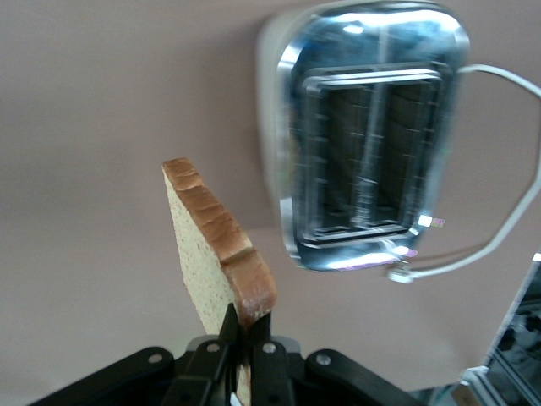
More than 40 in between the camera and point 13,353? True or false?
False.
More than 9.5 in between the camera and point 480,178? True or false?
True.
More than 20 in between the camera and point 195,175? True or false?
False.
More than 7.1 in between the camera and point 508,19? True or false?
True.
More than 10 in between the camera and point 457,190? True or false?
True.
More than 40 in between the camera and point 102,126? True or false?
False.
